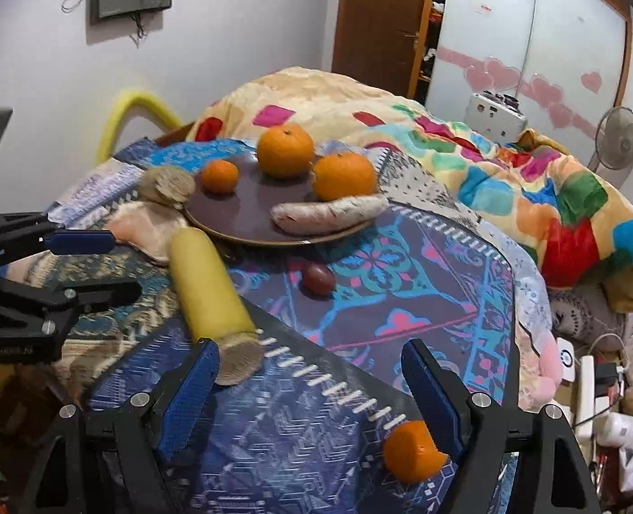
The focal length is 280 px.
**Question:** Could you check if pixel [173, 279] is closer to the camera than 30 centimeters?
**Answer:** yes

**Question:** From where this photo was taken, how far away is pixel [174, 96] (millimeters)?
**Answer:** roughly 1158 millimeters

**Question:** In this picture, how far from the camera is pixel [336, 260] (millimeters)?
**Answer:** roughly 222 millimeters

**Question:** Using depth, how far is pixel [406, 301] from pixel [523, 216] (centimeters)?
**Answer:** roughly 41.5 centimeters

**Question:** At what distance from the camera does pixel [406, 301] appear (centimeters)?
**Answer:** roughly 19.8 centimeters

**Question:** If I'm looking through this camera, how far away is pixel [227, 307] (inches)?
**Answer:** roughly 5.5 inches

